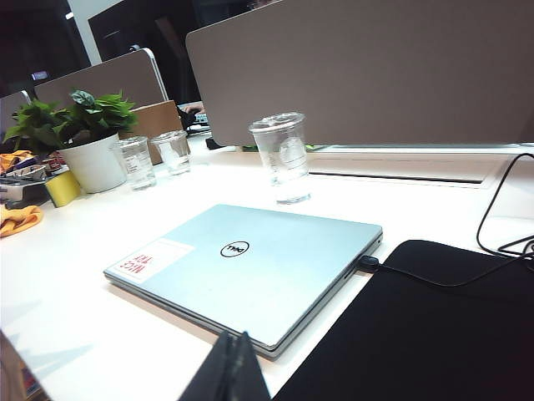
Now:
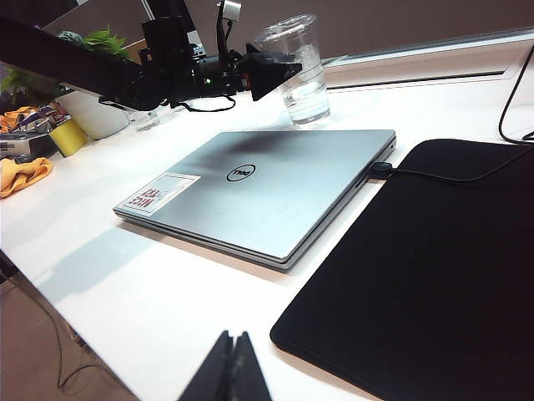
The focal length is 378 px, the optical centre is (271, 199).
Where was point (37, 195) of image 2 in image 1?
[24, 244]
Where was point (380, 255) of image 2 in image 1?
[365, 352]
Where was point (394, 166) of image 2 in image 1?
[380, 261]
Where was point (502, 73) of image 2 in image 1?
[480, 182]
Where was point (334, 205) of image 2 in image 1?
[323, 295]
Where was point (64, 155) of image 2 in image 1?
[56, 205]
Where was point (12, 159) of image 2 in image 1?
[3, 204]
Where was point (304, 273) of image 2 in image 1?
[291, 363]
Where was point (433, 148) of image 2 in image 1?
[416, 248]
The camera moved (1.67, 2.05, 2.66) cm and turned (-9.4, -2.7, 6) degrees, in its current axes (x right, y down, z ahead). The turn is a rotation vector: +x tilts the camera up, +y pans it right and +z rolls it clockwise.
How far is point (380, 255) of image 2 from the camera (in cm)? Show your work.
In image 1: (365, 352)
Lens distortion: small
Without the rotation = (365, 352) rotated by (9.4, 2.7, -6) degrees = (391, 274)
Shift in y = 274 - 255 = 19 px
Pixels from centre = 274 - 199 = 75 px
Depth = (focal length × move down - pixels from centre × move ahead) / shift = (378 × 2.05 - 75 × 2.66) / 19 = (774.9 - 199.5) / 19 = 575.4 / 19 = 30.3 cm
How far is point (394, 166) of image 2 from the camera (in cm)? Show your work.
In image 1: (380, 261)
Lens distortion: small
Without the rotation = (380, 261) rotated by (9.4, 2.7, -6) degrees = (401, 186)
Shift in y = 186 - 166 = 20 px
Pixels from centre = 186 - 199 = -13 px
Depth = (focal length × move down - pixels from centre × move ahead) / shift = (378 × 2.05 - (-13) × 2.66) / 20 = (774.9 - (-34.58)) / 20 = 809.48 / 20 = 40.5 cm
